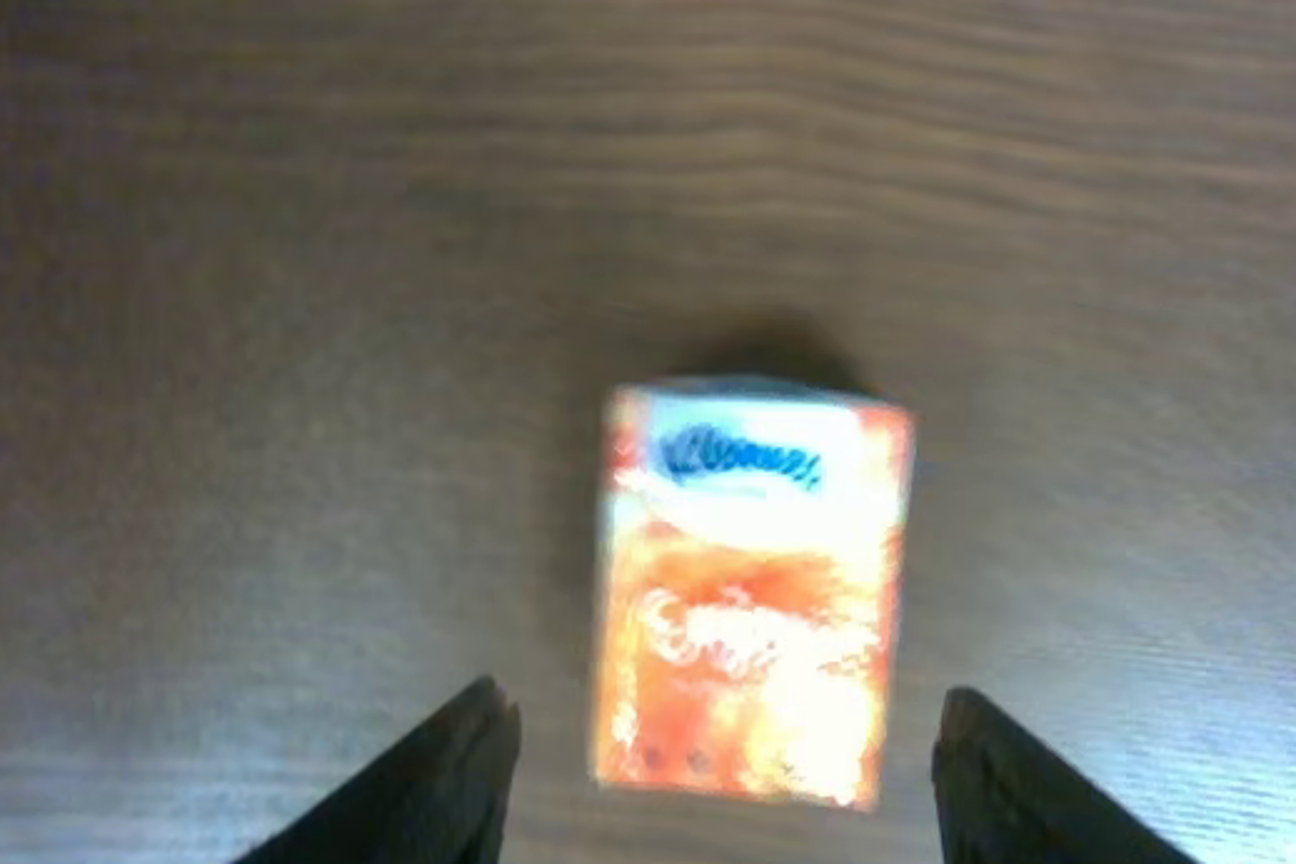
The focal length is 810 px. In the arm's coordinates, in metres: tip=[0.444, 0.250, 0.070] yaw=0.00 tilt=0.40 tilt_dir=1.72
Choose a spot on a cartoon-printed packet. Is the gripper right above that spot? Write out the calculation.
Cartoon-printed packet: at (757, 468)
Going straight down, the gripper lands at: (736, 625)
Error right in the picture ≈ 0.004 m
Error up in the picture ≈ 0.027 m
Picture right, in the arm's axes = (cos(yaw), sin(yaw)) = (cos(0.00), sin(0.00)) = (1.000, 0.000)
Picture up, in the arm's axes = (-sin(yaw), cos(yaw)) = (0.000, 1.000)
Move = error right * picture right + error up * picture up = 0.004 * (1.000, 0.000) + 0.027 * (0.000, 1.000) = (0.004, 0.027) m
Target = tip + move = (0.444, 0.250) + (0.004, 0.027) = (0.448, 0.277) m
Length of the move = sqrt(0.004^2 + 0.027^2) = 0.027 m
Lined up (within 0.02 m)? 0.027 >= 0.02, so no
